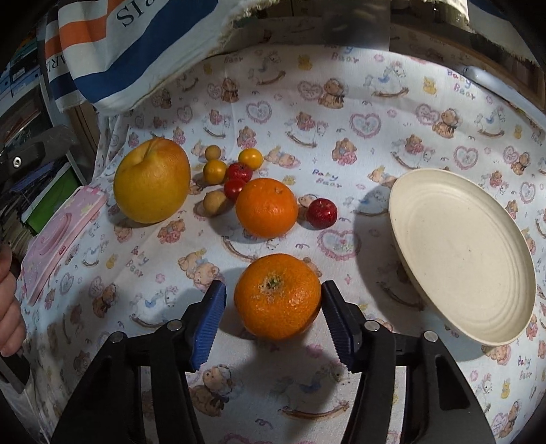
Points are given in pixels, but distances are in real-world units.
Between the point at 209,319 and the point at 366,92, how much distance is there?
0.237 meters

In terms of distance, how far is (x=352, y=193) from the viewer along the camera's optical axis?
203mm

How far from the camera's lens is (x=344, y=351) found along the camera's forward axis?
0.072 metres

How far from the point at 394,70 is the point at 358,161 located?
0.392 ft

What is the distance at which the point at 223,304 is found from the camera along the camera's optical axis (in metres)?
0.110

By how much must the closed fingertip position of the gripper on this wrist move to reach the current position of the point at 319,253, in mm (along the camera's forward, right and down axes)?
(31, 35, -18)

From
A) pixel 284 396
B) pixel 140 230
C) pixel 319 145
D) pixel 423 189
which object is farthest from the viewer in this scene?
pixel 319 145

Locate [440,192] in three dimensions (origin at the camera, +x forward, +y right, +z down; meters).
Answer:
(0.175, 0.186, -0.042)

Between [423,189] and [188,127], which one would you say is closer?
[423,189]

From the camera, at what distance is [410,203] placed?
0.171m

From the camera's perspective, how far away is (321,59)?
0.159 m

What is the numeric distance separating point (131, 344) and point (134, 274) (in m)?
0.123

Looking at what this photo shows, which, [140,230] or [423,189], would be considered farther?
[140,230]

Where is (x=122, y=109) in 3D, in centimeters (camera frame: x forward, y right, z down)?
(21.0, -22.2, -17.7)

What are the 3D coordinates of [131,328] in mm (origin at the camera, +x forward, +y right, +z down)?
(127, -115, 79)

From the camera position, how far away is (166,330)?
0.070 metres

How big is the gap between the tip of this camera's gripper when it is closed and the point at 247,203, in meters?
0.063

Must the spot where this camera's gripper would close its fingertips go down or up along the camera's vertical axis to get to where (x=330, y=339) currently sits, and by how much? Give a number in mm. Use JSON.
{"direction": "down", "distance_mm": 32}

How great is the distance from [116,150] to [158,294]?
16.77 inches

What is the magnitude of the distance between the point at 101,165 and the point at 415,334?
63.0 cm

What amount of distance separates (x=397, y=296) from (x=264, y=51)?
275mm

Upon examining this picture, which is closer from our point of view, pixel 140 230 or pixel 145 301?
pixel 145 301

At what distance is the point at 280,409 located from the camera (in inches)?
3.49

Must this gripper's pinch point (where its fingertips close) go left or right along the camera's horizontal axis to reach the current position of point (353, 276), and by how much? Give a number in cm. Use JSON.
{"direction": "right", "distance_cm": 5.8}

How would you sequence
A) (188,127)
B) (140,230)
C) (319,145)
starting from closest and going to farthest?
(140,230)
(319,145)
(188,127)

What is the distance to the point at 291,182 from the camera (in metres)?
0.223

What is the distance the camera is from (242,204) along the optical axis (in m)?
0.153
